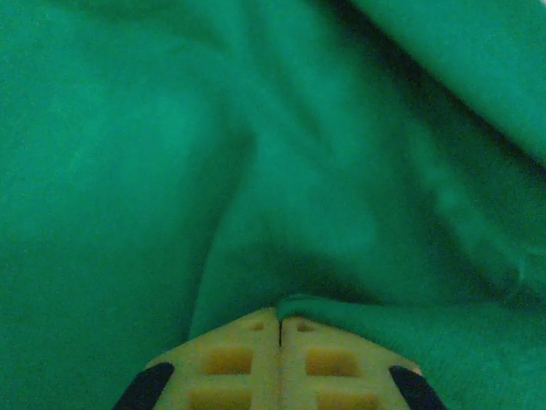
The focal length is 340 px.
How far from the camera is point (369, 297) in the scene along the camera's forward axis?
0.308 ft

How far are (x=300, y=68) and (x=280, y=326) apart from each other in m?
0.081

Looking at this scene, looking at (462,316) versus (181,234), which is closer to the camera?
(462,316)

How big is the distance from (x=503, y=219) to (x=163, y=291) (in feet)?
0.339

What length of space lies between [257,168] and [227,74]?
36 millimetres

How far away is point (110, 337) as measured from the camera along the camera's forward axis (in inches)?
3.99

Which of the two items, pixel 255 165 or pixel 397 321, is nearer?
pixel 397 321

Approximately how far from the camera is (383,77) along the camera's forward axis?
11.4cm

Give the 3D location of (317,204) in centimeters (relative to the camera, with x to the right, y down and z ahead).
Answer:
(1.3, 0.0, 10.2)

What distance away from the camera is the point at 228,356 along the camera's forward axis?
0.233 ft

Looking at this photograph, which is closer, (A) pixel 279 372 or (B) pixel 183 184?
(A) pixel 279 372

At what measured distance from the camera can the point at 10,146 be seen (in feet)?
0.353

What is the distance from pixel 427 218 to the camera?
10.2 cm

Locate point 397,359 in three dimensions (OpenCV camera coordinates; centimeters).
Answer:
(2.4, 2.9, 6.4)

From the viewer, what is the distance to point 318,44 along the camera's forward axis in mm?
116

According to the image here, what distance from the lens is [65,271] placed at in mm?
103

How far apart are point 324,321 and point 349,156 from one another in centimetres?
5.2

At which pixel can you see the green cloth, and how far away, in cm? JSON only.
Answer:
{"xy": [127, 170], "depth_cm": 11.0}
